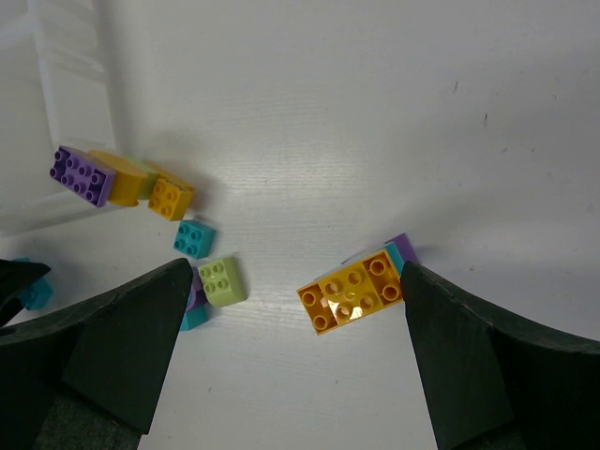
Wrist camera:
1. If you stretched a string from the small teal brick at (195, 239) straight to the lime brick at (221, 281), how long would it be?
about 50 mm
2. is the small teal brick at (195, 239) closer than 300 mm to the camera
no
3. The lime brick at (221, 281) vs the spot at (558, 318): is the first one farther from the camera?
yes
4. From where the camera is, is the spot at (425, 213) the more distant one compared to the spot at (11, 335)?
yes
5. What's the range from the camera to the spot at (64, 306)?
about 464 mm
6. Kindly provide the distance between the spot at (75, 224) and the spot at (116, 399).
about 429 mm
